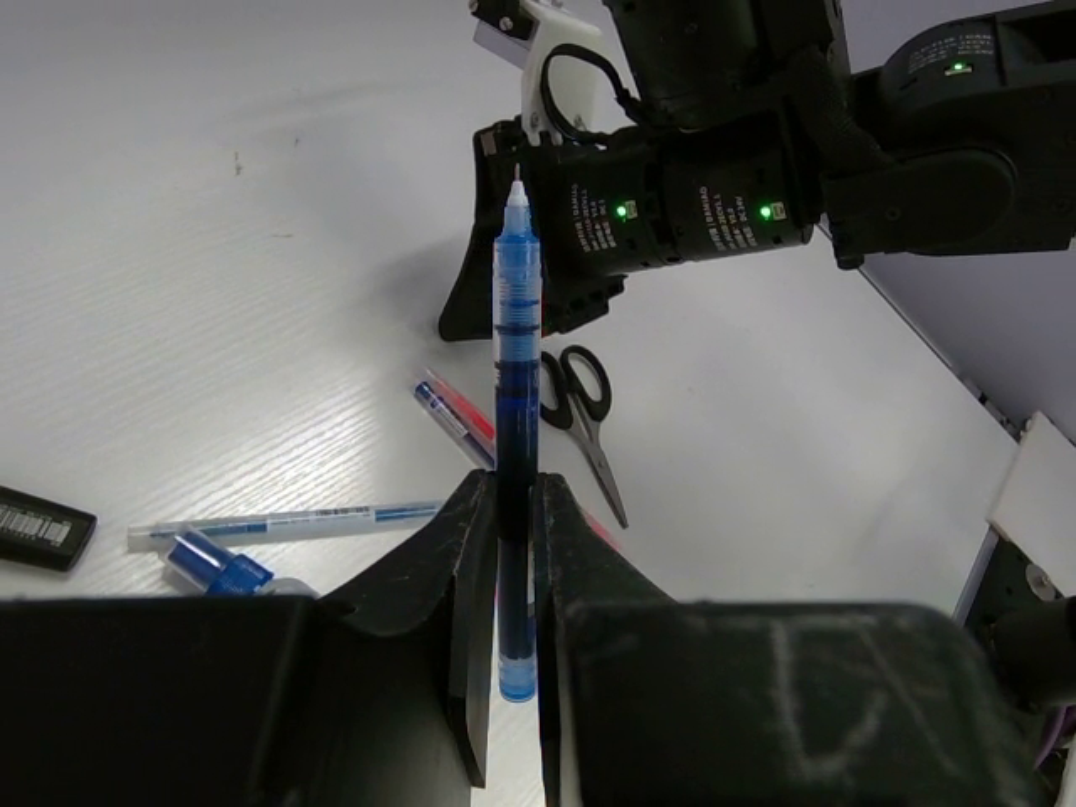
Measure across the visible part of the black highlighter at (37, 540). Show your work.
Physical size ~ 2.4 cm
Opposite edges: (29, 566), (49, 502)
Size in the image = sqrt((49 - 29)**2 + (566 - 502)**2) = 67 px
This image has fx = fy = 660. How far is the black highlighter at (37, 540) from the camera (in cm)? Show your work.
Depth = focal length * physical size / size in the image = 660 * 2.4 / 67 = 23.6 cm
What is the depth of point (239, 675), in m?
0.032
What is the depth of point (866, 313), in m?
0.593
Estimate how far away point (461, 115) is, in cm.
48.0
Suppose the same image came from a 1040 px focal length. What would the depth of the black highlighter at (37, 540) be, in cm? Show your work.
Depth = focal length * physical size / size in the image = 1040 * 2.4 / 67 = 37.3 cm
